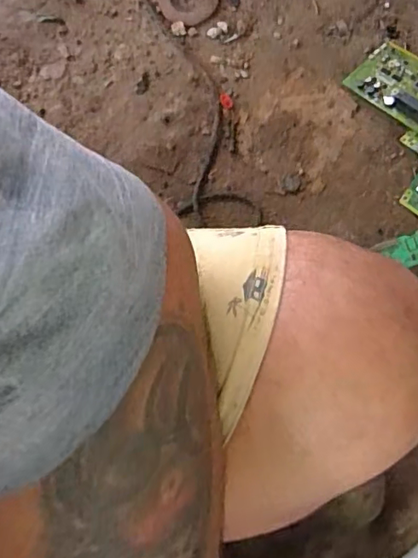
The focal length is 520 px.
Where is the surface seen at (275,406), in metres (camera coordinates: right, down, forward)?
(0.030, 0.049, 0.236)

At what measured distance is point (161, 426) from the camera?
0.19 metres

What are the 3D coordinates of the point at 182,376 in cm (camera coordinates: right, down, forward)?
(-0.7, 3.0, 20.2)

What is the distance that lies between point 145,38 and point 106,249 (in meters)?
0.70

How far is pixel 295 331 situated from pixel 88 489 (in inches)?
3.69

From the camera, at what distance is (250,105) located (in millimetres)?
742

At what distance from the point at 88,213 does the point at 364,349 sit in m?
0.13

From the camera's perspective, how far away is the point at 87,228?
6.66 inches

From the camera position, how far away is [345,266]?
24.6 centimetres

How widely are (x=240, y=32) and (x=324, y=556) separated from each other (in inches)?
26.83

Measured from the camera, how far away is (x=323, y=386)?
227mm

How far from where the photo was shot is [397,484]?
67.5 cm

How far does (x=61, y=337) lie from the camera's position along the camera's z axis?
16.8cm

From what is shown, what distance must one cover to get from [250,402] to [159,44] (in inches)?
26.52

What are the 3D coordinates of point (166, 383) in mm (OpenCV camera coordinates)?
(-12, 31, 195)

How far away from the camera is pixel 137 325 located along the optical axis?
186mm

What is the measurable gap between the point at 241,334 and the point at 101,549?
8.8 centimetres

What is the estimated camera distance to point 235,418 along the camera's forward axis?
244mm
